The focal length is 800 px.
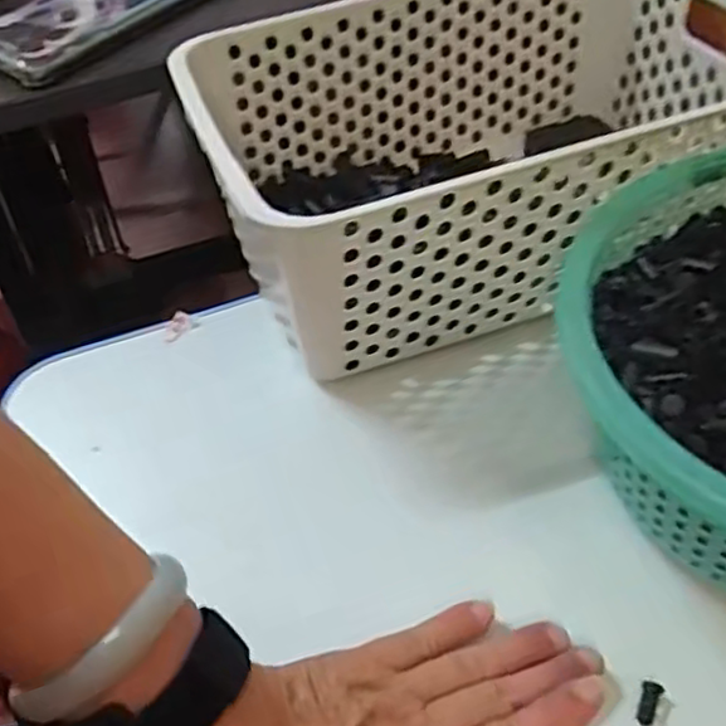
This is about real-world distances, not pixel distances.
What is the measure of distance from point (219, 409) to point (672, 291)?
225 millimetres

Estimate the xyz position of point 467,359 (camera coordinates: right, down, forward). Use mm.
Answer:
(55, 0, 443)

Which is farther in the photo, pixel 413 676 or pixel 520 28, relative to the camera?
pixel 520 28

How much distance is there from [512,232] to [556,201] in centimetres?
2.3

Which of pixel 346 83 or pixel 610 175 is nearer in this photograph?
pixel 610 175

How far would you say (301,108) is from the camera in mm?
528

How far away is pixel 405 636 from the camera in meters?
0.318

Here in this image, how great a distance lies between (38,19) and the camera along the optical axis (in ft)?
1.628

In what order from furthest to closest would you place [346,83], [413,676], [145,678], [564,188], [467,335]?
[346,83], [467,335], [564,188], [413,676], [145,678]

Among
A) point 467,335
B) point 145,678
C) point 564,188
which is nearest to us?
point 145,678

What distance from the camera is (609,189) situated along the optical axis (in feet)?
1.322

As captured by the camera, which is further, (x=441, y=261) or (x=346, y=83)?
(x=346, y=83)

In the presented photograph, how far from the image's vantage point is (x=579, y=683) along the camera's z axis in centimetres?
28.8

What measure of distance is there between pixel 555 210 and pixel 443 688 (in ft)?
0.749

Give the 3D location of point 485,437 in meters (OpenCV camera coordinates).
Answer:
(0.061, 0.039, 0.410)

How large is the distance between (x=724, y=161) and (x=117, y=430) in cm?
32.7

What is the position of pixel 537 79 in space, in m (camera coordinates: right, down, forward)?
(0.116, -0.189, 0.588)

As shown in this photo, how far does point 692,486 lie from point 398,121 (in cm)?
35.2

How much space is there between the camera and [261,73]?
505 mm

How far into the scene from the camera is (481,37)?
0.554 metres

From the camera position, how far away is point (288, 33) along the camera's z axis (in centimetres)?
49.9

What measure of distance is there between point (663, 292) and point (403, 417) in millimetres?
134

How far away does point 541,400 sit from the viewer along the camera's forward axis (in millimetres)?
427
